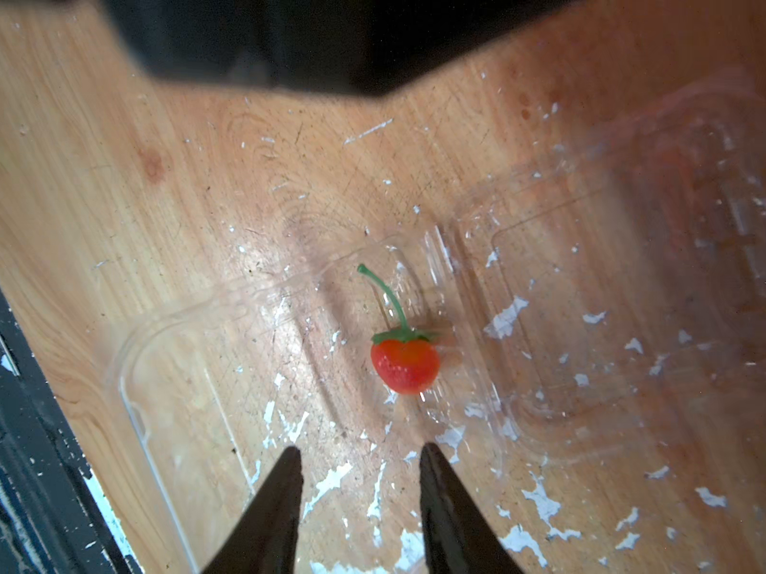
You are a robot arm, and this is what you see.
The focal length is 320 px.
In your own frame, how far and which ways do you need to move to touch the container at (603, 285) (centimeters)? -> Expressed in the hand's own frame, the displacement to the container is 9.3 cm right, 3.0 cm up and 5.0 cm forward.
